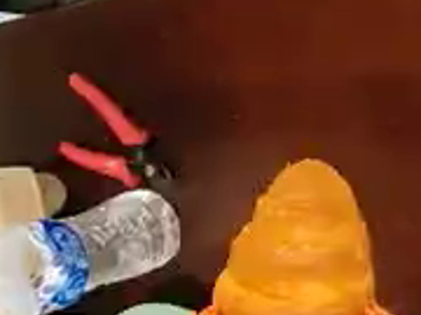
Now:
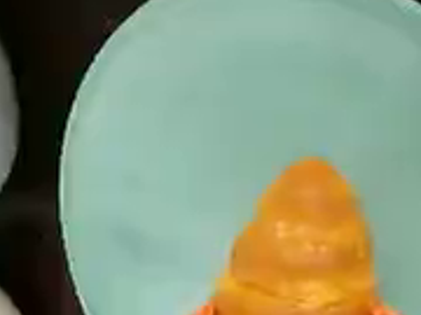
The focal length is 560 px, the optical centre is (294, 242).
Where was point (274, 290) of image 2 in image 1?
moved
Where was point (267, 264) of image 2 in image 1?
moved
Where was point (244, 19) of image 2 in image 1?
out of view
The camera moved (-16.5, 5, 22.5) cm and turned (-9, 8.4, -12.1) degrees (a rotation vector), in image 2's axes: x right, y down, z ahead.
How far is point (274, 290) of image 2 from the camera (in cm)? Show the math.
Same point in image 1: it moved, so can't triangulate
Estimated depth ~ 17.5 cm
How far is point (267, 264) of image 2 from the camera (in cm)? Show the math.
Same point in image 1: it moved, so can't triangulate
Estimated depth ~ 17.5 cm
